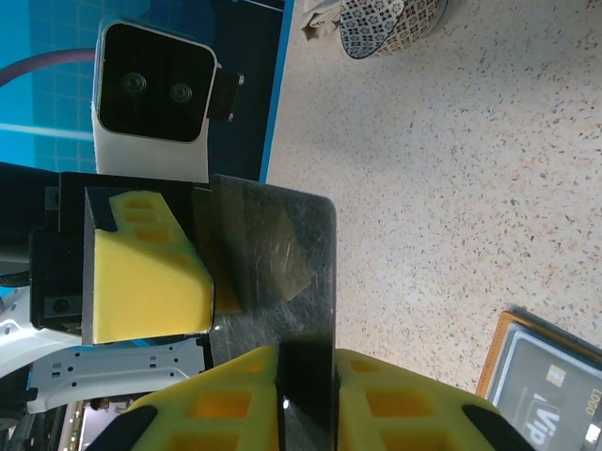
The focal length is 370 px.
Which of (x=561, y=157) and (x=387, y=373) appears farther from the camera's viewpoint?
(x=561, y=157)

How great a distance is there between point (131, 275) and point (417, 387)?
78 mm

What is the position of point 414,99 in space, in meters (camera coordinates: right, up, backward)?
(0.109, 0.127, -0.358)

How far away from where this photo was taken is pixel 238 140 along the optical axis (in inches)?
30.82

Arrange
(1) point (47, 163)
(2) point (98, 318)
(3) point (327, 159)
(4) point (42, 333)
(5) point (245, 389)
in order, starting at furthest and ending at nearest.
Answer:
(1) point (47, 163)
(3) point (327, 159)
(4) point (42, 333)
(2) point (98, 318)
(5) point (245, 389)

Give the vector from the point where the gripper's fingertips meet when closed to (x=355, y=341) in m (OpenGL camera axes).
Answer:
(0.061, -0.098, -0.340)

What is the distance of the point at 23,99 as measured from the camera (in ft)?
2.01

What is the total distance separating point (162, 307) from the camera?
10.0cm

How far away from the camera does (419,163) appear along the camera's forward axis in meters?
0.35

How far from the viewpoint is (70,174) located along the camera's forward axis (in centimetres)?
14.4

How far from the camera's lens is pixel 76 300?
0.16 m

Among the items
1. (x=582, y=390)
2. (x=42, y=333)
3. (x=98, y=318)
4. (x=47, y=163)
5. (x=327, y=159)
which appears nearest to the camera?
(x=98, y=318)

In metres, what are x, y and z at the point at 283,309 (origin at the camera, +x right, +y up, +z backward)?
(-0.004, -0.019, -0.085)

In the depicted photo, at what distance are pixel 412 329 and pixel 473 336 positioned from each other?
0.07 m

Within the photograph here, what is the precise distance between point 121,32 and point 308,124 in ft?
1.47

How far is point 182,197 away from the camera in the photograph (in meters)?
0.17

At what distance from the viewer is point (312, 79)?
56.7 cm

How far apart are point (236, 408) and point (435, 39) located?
36.5 cm

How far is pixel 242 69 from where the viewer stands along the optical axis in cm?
73.7

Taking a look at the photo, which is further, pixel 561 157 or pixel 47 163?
pixel 47 163

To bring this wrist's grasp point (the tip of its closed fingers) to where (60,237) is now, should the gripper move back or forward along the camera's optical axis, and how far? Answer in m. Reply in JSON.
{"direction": "forward", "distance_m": 0.054}

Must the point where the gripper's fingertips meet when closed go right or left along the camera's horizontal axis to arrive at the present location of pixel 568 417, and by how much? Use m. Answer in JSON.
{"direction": "right", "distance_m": 0.152}

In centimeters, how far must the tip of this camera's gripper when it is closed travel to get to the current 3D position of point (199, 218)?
7.9

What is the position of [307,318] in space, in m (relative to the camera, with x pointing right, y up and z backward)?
(0.001, -0.019, -0.076)

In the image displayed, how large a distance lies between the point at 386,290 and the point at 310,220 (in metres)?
0.33

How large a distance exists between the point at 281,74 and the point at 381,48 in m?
0.45
